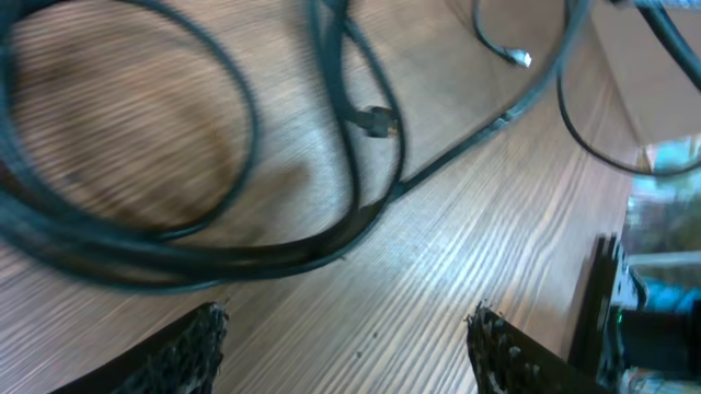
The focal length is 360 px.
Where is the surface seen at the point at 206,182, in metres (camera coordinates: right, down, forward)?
(-0.068, -0.007, 0.167)

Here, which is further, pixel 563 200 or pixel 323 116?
pixel 563 200

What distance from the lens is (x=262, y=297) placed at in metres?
0.17

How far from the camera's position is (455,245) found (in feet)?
0.90

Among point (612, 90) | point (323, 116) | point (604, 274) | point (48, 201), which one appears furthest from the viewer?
point (612, 90)

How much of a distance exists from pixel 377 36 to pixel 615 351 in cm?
38.7

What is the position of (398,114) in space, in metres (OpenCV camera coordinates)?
(0.034, -0.061, 0.261)

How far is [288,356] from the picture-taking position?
0.18m

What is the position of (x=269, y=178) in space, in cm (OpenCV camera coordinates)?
(-4.3, -1.0, 18.8)

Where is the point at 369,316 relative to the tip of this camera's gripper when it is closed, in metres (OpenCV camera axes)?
(0.012, 0.037, 0.117)

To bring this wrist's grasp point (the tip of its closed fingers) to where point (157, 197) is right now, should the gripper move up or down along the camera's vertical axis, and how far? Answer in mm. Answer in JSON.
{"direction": "up", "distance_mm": 34}

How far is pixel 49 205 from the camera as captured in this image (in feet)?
0.43

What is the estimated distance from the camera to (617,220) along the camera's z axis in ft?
1.75

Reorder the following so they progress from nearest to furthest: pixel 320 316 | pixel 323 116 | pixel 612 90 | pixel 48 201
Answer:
pixel 48 201 → pixel 320 316 → pixel 323 116 → pixel 612 90

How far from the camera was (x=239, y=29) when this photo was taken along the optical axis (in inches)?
7.61

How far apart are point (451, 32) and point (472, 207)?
0.544 ft

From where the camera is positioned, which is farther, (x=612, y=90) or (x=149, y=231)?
(x=612, y=90)

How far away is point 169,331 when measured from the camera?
0.245 ft

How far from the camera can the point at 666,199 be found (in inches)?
67.17

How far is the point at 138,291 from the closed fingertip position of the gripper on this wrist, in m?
0.10

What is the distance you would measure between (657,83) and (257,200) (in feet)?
2.56

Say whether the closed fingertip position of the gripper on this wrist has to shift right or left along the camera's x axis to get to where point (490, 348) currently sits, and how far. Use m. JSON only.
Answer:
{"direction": "right", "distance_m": 0.036}

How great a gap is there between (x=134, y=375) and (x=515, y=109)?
0.41 m

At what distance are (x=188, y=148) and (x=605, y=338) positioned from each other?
41.9cm

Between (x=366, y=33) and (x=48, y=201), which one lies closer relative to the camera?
(x=48, y=201)

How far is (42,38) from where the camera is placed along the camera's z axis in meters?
0.14

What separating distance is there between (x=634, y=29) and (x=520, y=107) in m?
0.42
